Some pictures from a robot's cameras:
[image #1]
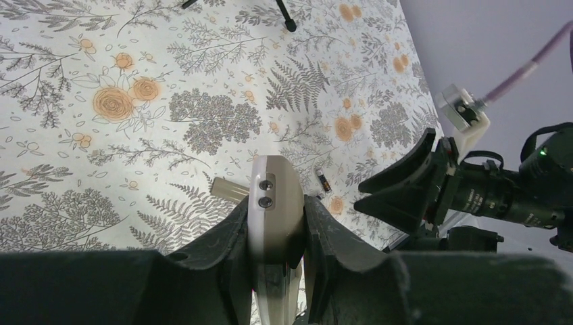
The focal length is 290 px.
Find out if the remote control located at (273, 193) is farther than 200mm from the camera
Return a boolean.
False
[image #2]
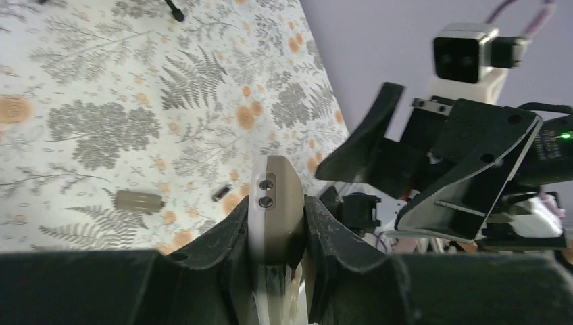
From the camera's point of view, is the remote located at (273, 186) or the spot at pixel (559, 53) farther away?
The spot at pixel (559, 53), I'd say.
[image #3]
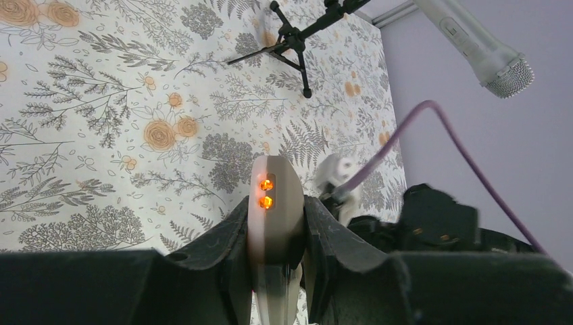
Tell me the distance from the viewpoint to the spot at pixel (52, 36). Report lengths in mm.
About 304mm.
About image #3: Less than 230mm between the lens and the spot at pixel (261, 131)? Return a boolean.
False
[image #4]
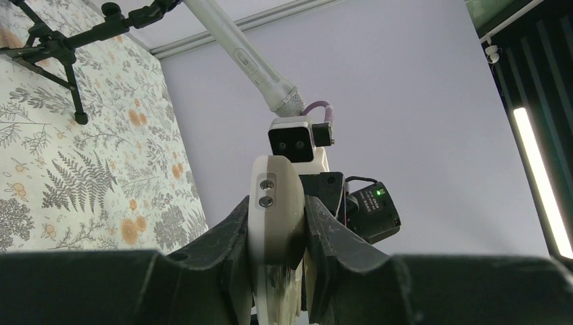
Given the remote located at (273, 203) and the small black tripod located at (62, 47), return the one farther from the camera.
The small black tripod is further away.
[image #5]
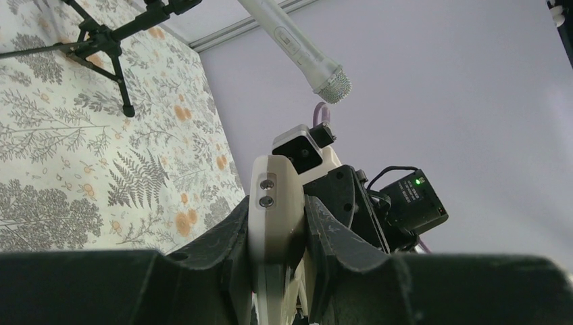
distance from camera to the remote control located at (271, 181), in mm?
It's roughly 113mm from the lens.
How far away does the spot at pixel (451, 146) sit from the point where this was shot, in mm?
That's 808mm.
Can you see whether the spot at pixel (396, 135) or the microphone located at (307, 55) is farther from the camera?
The spot at pixel (396, 135) sits farther back.
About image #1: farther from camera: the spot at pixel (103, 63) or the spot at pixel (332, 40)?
The spot at pixel (332, 40).
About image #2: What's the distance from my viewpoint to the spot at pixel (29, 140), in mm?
Looks like 312mm.
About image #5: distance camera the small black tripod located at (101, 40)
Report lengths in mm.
I'd estimate 376mm.
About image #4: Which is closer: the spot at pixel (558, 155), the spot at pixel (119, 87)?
Going with the spot at pixel (119, 87).
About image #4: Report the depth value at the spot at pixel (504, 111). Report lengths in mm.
I'd say 845mm.
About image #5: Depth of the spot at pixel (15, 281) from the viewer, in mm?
Its depth is about 32mm.
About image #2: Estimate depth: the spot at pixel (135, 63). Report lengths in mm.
Depth: 413mm.
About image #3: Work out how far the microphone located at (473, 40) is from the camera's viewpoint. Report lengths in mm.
Roughly 335mm from the viewpoint.
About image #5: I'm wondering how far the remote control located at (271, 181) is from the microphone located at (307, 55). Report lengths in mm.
Straight line: 298mm.
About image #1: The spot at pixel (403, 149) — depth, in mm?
About 637mm from the camera.
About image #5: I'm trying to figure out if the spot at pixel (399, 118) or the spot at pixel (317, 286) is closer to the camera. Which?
The spot at pixel (317, 286), it seems.
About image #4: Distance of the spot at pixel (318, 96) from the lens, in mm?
It's about 885mm away.
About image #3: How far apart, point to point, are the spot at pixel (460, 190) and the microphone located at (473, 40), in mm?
Best guess: 572mm.
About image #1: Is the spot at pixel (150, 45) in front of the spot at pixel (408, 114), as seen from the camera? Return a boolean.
True
